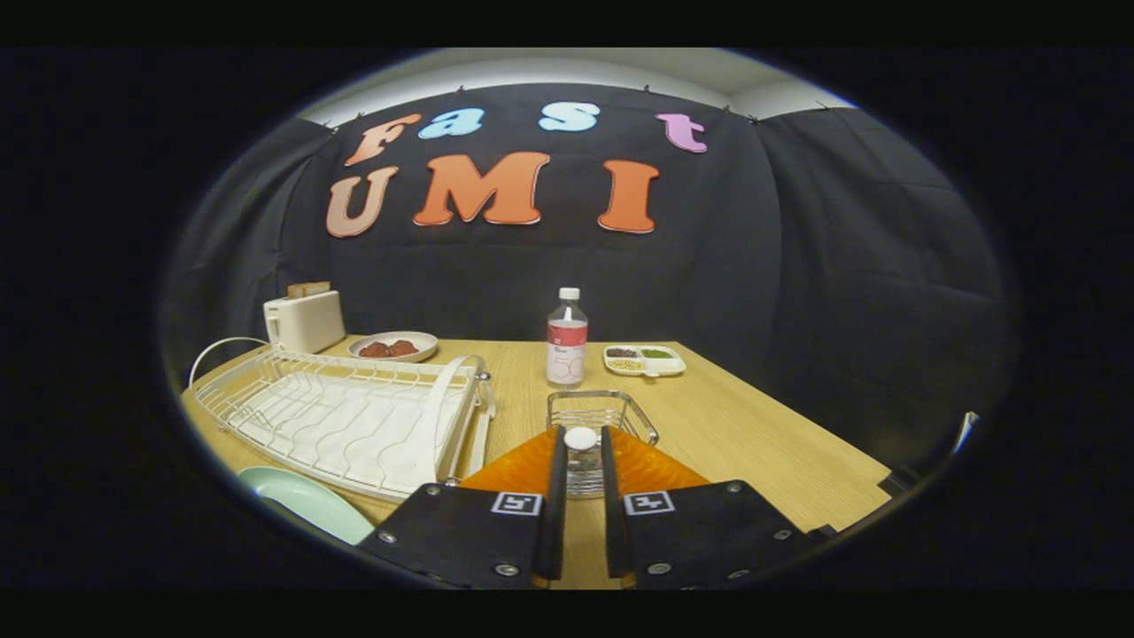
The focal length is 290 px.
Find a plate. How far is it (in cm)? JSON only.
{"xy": [651, 366], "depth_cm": 51.1}
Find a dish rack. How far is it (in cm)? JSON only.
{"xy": [360, 422], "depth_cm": 26.3}
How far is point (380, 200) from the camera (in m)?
0.583
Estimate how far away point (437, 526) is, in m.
0.057
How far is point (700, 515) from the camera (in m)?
0.062
